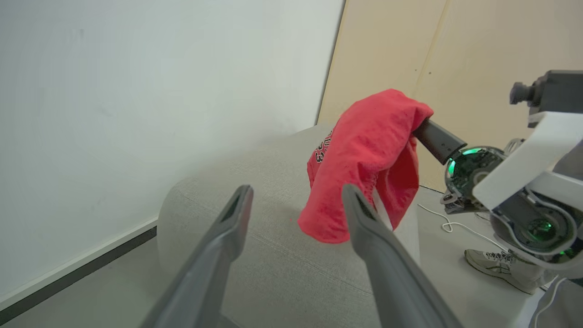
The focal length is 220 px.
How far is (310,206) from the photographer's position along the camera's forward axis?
0.20m

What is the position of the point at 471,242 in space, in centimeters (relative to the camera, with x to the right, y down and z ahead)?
(97.5, 37.8, 117.2)

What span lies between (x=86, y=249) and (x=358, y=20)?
1.66 meters

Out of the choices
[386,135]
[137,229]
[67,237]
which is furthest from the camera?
[137,229]

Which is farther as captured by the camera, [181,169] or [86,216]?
[181,169]

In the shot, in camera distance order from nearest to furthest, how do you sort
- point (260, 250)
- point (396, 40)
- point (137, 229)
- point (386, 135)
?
1. point (386, 135)
2. point (260, 250)
3. point (137, 229)
4. point (396, 40)

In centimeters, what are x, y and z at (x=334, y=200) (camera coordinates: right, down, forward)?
(3.4, 2.2, 18.0)

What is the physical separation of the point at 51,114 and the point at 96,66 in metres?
0.13

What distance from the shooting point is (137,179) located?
0.64 meters

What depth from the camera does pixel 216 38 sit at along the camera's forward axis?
27.66 inches

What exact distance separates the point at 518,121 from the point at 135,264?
1995 mm

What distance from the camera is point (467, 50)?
122.5 cm

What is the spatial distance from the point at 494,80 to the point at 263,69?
1.32 m

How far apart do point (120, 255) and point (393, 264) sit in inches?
33.24

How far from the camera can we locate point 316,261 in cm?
38.1

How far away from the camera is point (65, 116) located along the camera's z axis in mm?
444

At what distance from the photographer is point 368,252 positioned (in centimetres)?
7.9

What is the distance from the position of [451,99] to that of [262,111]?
45.86 inches

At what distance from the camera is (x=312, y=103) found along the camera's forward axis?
158.0 cm

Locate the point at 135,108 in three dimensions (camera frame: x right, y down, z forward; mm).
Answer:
(-405, -167, 565)

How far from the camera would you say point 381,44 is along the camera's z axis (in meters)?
1.34

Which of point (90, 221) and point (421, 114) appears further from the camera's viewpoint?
point (90, 221)

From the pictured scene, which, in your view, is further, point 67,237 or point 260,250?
point 67,237
